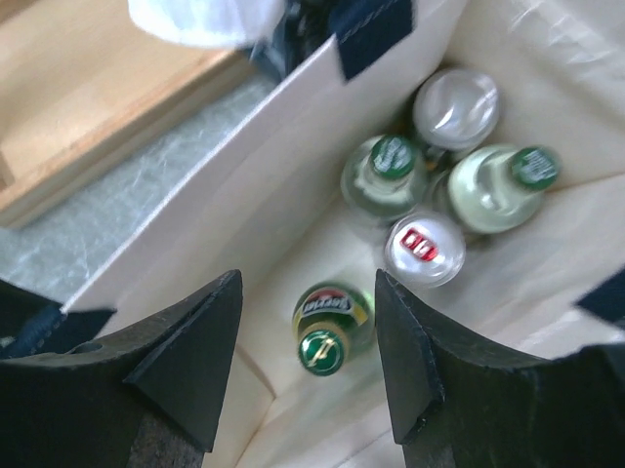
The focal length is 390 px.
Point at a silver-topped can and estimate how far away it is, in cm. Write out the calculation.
Position in the image: (426, 249)
Edges: (385, 249), (465, 249)
Apparent size = 465 − 385 = 80 px
Real size ≈ 5.3 cm
Distance from the camera = focal length × real size / apparent size = 390 × 5.3 / 80 = 25.8 cm
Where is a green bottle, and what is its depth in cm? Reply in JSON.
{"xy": [324, 326], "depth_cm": 21.5}
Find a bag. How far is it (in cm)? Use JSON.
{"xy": [259, 210], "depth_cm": 25.0}
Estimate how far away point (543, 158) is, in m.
0.224
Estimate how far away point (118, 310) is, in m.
0.197
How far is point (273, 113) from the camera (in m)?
0.175
